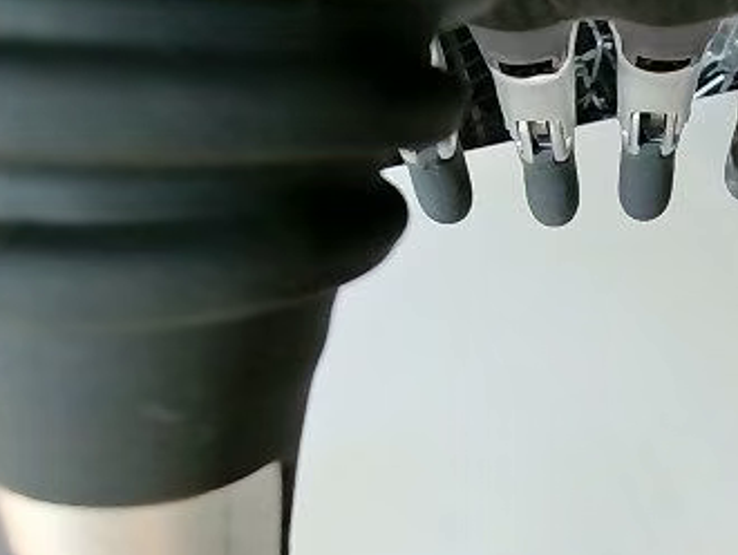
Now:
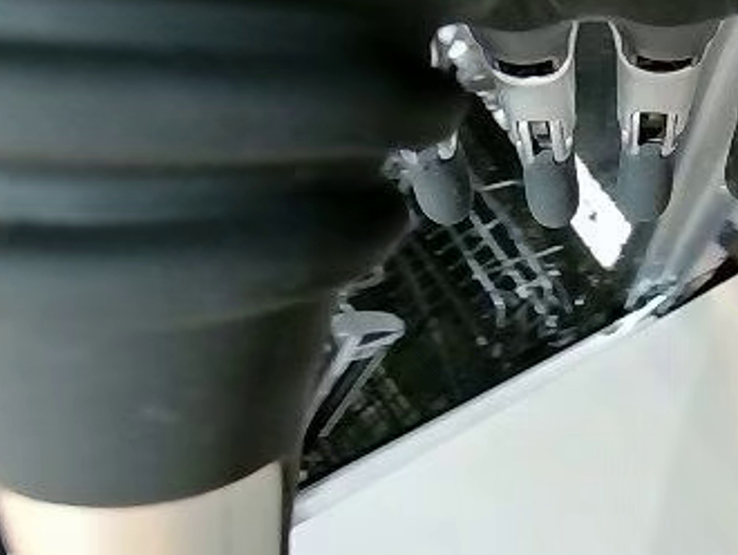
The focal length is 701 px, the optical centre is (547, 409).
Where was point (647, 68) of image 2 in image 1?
on the gripper
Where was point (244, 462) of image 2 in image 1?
on the gripper
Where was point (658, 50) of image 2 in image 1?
on the gripper
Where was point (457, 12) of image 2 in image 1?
on the gripper
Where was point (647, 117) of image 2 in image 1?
on the gripper
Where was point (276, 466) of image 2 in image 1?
on the gripper
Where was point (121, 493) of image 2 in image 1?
on the gripper
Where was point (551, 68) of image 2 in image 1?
on the gripper
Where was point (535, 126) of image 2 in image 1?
on the gripper
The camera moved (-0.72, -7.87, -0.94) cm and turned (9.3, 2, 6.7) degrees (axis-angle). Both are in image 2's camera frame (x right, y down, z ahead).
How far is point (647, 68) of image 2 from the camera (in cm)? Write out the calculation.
Match in image 1: it moves with the camera, so can't triangulate
Estimated depth ≈ 14.9 cm
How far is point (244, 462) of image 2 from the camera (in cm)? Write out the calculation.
Match in image 1: it moves with the camera, so can't triangulate
Estimated depth ≈ 6.9 cm
